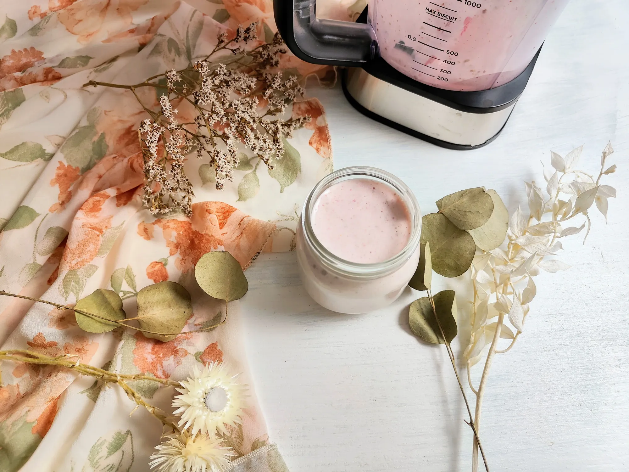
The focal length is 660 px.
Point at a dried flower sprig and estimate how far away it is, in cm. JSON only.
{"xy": [217, 119], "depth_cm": 49.5}
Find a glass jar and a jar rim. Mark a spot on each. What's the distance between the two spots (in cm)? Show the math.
Glass jar: at (355, 275), depth ≈ 45.2 cm
Jar rim: at (358, 266), depth ≈ 44.4 cm
Difference in the image plane ≈ 0.7 cm
Depth difference = 45.2 - 44.4 = 0.8 cm
Total distance = √(difference in the image plane² + depth difference²) = √(0.7² + 0.8²) = 1.1 cm
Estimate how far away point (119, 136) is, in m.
0.549
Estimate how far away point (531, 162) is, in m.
0.573
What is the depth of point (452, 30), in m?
0.467
